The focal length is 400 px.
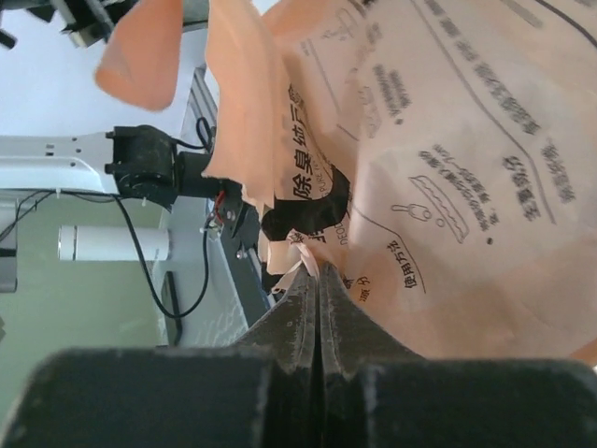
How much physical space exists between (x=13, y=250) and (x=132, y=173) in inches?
20.86

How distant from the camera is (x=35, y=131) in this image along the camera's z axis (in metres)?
0.772

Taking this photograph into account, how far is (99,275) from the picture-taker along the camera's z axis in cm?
120.6

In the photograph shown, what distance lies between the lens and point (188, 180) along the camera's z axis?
21.86 inches

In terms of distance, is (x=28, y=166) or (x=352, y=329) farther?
(x=28, y=166)

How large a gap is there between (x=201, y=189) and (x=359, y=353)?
52.2cm

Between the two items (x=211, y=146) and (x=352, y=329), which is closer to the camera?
(x=352, y=329)

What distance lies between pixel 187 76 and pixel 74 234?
382mm

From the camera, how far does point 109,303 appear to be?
1.277 meters

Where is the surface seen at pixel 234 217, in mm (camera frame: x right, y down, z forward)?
(-84, -9, 541)

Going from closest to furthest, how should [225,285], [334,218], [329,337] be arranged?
[329,337], [334,218], [225,285]

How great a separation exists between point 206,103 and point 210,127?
7.6cm

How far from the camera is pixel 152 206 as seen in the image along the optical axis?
0.993 m

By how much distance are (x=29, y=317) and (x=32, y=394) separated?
1.414m

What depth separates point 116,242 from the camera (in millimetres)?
845

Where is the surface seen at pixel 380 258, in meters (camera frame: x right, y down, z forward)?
(0.031, 0.013, 0.150)

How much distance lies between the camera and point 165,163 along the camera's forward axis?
0.520m

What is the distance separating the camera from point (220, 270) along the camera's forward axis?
1.983 feet

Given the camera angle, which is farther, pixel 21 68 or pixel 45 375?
pixel 21 68

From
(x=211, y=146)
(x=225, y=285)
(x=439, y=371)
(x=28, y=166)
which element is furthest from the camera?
(x=211, y=146)

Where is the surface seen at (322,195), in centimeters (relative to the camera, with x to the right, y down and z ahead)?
(1.0, -1.2, 16.2)

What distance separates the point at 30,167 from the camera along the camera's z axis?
47.5 centimetres

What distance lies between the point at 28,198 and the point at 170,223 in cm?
26.9
